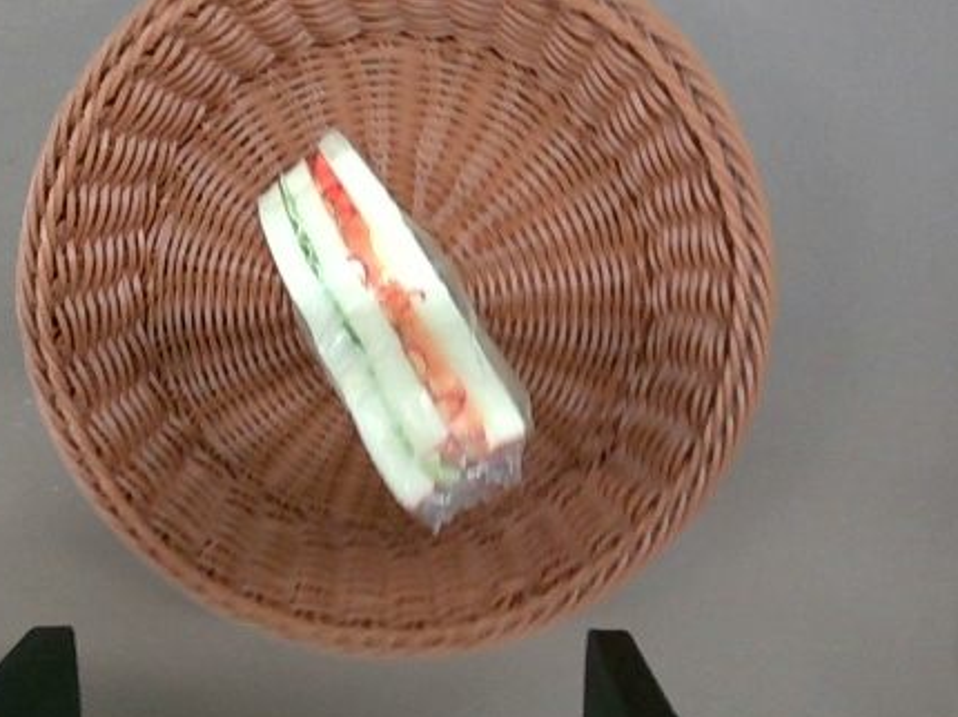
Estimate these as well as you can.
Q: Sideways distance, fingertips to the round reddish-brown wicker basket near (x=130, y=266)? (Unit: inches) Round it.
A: My estimate is 4 in left.
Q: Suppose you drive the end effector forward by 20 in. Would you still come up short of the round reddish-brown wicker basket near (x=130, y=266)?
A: no
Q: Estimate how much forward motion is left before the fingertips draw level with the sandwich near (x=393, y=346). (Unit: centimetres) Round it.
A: 13 cm along the approach axis.
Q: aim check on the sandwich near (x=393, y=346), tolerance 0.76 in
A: no
